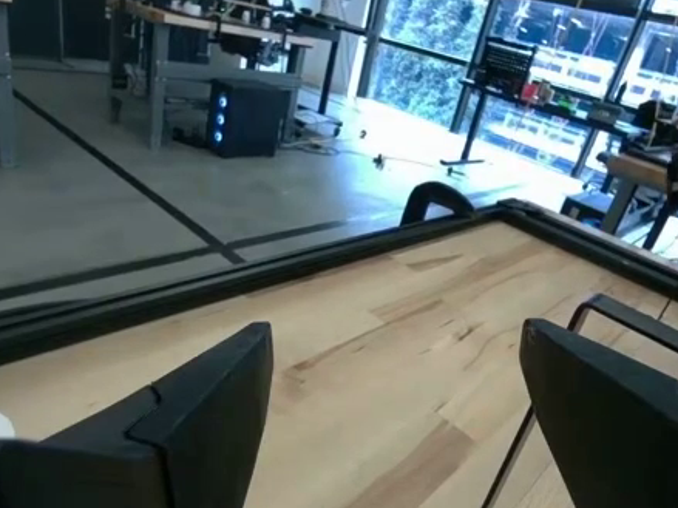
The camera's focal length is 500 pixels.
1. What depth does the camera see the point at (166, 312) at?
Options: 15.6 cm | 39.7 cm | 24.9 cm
39.7 cm
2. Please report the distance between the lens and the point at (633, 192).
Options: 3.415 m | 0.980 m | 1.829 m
1.829 m
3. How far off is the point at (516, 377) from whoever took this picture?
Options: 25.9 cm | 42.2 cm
42.2 cm
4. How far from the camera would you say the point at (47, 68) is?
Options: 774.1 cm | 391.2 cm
391.2 cm
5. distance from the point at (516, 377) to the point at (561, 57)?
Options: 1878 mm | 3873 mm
3873 mm
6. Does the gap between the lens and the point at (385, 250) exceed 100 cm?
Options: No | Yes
No
